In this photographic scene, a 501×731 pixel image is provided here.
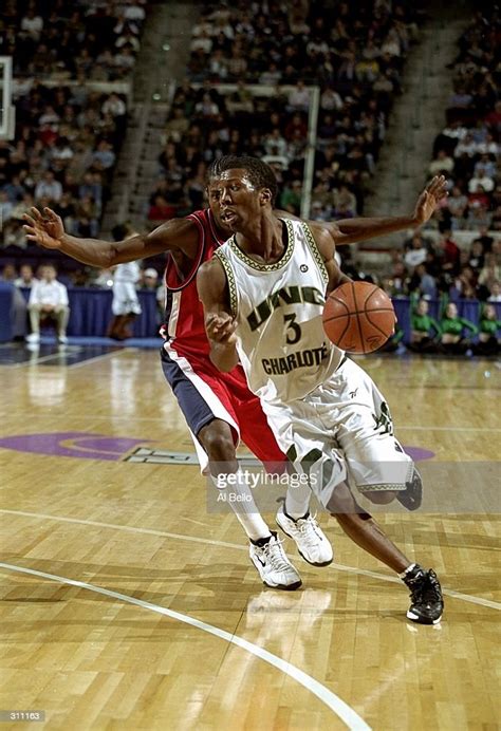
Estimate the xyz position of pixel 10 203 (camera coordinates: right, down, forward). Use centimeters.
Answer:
(-446, -301, 2084)

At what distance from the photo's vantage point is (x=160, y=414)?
10.2m

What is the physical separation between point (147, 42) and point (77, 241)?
2071 cm

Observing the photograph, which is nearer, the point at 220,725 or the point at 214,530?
the point at 220,725

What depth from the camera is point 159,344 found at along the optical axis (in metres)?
18.0

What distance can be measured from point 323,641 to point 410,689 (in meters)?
0.56

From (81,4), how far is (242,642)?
22712 mm

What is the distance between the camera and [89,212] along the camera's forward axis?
20.6m

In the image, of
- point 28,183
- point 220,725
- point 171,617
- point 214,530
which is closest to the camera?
point 220,725

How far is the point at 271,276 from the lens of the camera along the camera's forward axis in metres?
4.44

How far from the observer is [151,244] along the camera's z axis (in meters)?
4.80

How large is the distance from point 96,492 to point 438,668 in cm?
338

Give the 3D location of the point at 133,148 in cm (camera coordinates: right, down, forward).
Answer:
(-232, -432, 2236)

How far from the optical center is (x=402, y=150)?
71.1ft

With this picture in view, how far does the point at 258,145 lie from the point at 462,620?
17276mm

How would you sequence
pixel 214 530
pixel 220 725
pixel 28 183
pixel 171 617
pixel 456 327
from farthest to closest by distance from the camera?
pixel 28 183, pixel 456 327, pixel 214 530, pixel 171 617, pixel 220 725

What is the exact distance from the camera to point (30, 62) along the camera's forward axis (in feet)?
75.5

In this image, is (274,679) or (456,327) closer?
(274,679)

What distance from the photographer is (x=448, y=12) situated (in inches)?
926

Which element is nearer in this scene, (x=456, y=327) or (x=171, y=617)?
(x=171, y=617)

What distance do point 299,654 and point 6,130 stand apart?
40.8 feet

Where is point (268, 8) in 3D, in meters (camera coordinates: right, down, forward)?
(0.39, -7.55, 23.78)

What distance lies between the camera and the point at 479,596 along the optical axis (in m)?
4.61
